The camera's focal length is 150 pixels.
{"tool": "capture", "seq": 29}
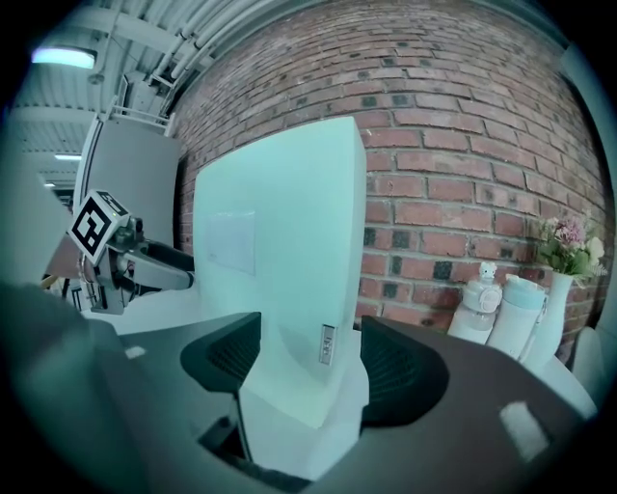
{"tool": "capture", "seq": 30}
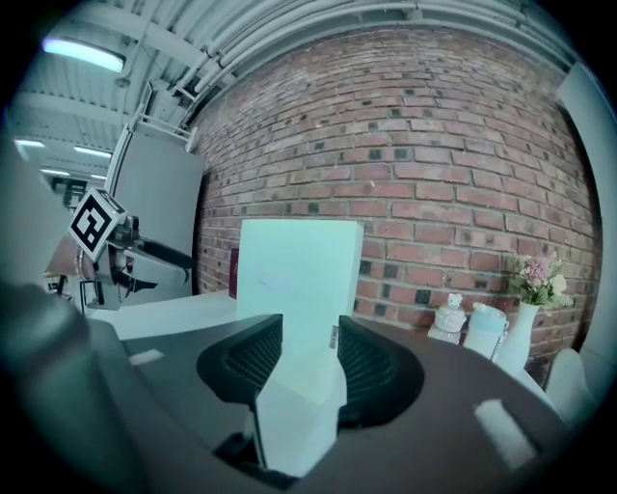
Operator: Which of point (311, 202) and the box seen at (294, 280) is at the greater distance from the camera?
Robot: point (311, 202)
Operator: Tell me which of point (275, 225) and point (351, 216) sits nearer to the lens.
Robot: point (275, 225)
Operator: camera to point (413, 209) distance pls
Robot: 345 millimetres
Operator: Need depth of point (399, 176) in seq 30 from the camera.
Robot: 359 millimetres
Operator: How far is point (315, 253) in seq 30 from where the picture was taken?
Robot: 205 millimetres
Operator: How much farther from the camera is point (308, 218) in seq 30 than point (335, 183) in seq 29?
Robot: 397 millimetres
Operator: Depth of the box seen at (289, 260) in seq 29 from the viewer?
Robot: 93 millimetres
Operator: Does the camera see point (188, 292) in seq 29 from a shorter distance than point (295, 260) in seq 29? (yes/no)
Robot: no
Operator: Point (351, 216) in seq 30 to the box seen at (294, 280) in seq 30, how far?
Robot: 287 millimetres
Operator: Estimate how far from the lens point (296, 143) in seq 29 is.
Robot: 90 millimetres
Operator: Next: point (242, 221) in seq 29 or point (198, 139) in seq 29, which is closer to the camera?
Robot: point (242, 221) in seq 29
